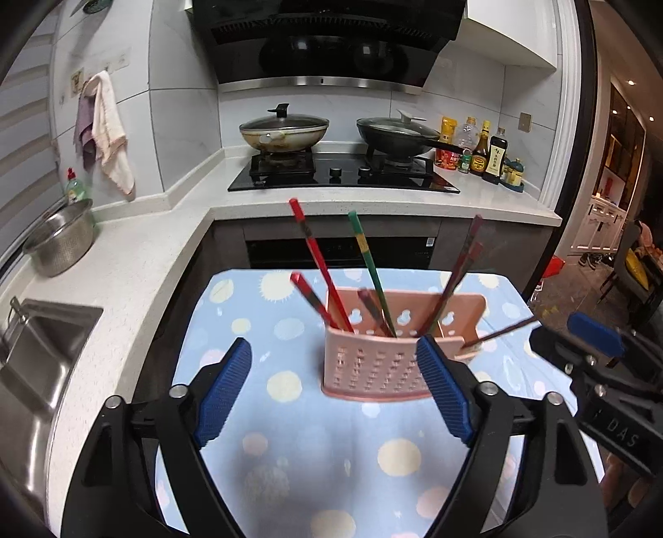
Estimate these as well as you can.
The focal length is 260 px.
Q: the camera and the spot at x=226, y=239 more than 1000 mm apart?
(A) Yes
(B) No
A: B
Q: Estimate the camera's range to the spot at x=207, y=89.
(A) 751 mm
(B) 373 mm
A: A
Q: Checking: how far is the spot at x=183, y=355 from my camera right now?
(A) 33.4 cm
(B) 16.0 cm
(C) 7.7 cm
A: A
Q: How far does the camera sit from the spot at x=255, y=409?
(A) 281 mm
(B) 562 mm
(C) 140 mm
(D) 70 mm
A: A
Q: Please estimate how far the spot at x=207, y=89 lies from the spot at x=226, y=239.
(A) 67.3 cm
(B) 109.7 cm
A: A
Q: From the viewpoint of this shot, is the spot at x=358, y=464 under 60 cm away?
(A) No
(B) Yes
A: B
